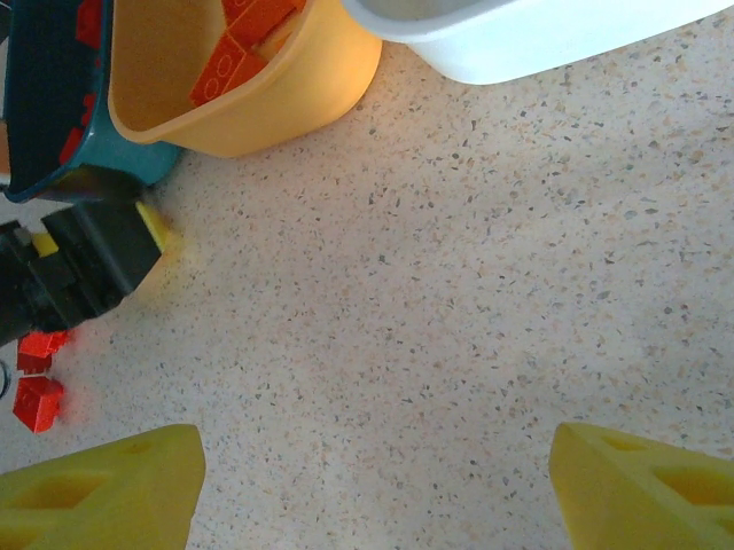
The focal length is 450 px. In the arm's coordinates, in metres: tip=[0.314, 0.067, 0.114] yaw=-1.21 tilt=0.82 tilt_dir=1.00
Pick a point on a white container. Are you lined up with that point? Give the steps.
White container: pixel (516, 39)
Spot straight below the gripper: (515, 402)
Error right in the picture ≈ 0.022 m
Error up in the picture ≈ 0.122 m
Picture right, in the arm's axes = (cos(yaw), sin(yaw)) = (cos(-1.21), sin(-1.21)) = (0.353, -0.936)
Picture up, in the arm's axes = (-sin(yaw), cos(yaw)) = (0.936, 0.353)
Move = error right × picture right + error up × picture up = 0.022 × (0.353, -0.936) + 0.122 × (0.936, 0.353) = (0.122, 0.022) m
New position = tip + move = (0.314, 0.067) + (0.122, 0.022) = (0.436, 0.089) m
Length of the move = √(0.122² + 0.022²) = 0.124 m
Lined up (within 0.02 m)? 0.124 ≥ 0.02, so no
